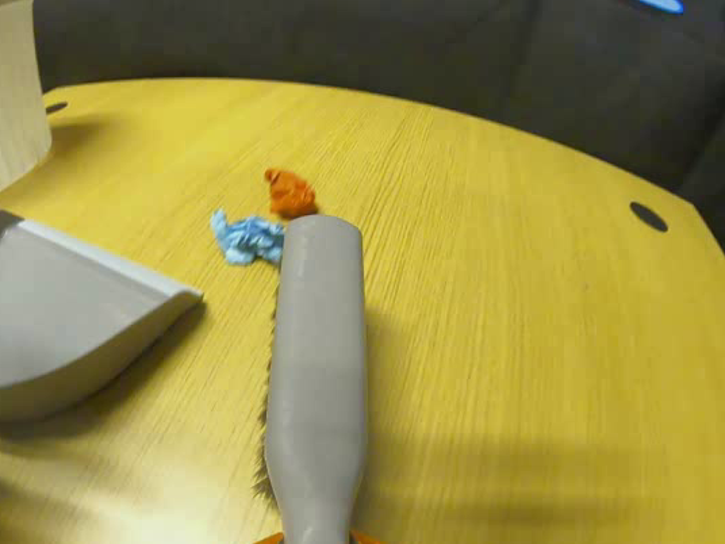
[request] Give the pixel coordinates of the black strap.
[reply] not in the image
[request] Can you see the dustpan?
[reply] yes
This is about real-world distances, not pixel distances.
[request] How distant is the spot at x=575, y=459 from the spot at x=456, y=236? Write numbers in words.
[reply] one hundred eighty-three millimetres
